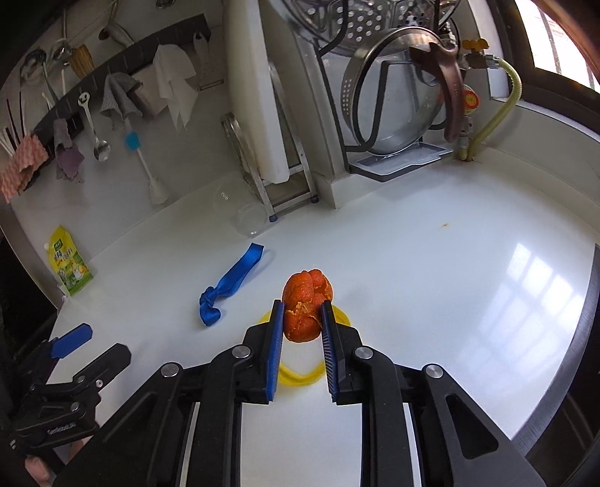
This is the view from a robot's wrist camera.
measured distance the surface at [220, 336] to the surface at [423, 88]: 44 cm
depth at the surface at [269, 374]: 7 cm
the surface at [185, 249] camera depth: 36 cm
